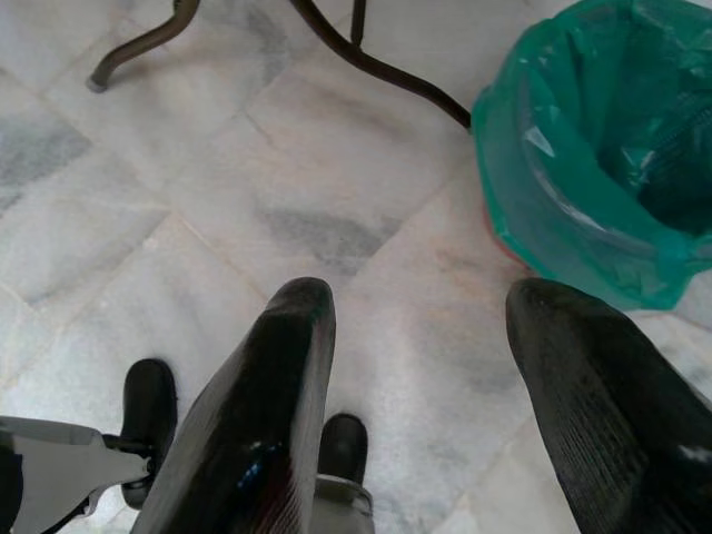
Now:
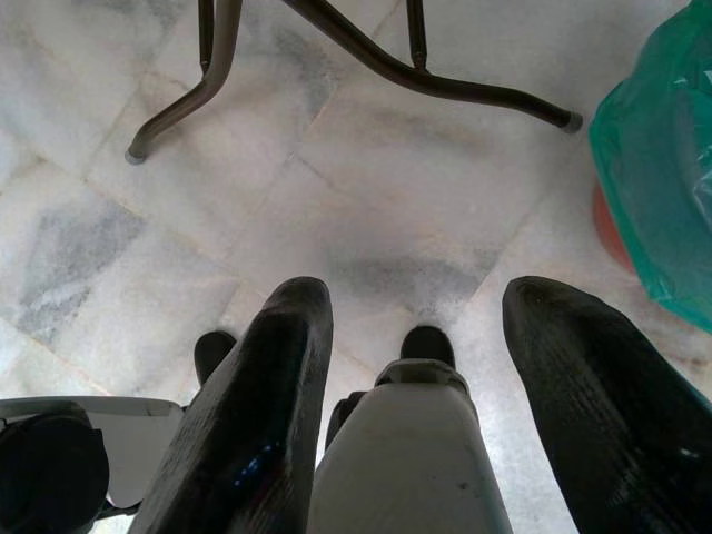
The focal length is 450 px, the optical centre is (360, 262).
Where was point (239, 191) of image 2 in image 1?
[187, 133]
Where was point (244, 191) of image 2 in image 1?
[191, 134]
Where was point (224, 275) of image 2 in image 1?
[156, 202]
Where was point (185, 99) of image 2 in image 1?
[151, 33]
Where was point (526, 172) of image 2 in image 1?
[435, 161]
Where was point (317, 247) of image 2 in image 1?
[247, 192]
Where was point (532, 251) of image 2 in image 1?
[430, 225]
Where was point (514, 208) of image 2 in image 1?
[421, 188]
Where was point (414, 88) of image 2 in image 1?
[348, 59]
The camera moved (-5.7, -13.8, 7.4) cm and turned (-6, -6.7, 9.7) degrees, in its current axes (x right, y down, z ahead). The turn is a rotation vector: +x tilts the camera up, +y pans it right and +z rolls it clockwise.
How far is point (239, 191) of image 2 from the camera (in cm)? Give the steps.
Same point in image 1: (187, 133)
Lens distortion: small
Without the rotation = (187, 133) rotated by (6, 6.7, -9.7) degrees = (218, 114)
Shift in y = 114 - 191 = -77 px
Pixels from centre = 114 - 262 = -148 px
Depth = (focal length × move down - pixels from centre × move ahead) / shift = (450 × (-13.8) - (-148) × 7.4) / (-77) = (-6210 - (-1095.2)) / (-77) = -5114.8 / (-77) = 66.4 cm
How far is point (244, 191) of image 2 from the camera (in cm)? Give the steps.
Same point in image 1: (191, 134)
Lens distortion: small
Without the rotation = (191, 134) rotated by (6, 6.7, -9.7) degrees = (222, 114)
Shift in y = 114 - 191 = -77 px
Pixels from centre = 114 - 262 = -148 px
Depth = (focal length × move down - pixels from centre × move ahead) / shift = (450 × (-13.8) - (-148) × 7.4) / (-77) = (-6210 - (-1095.2)) / (-77) = -5114.8 / (-77) = 66.4 cm
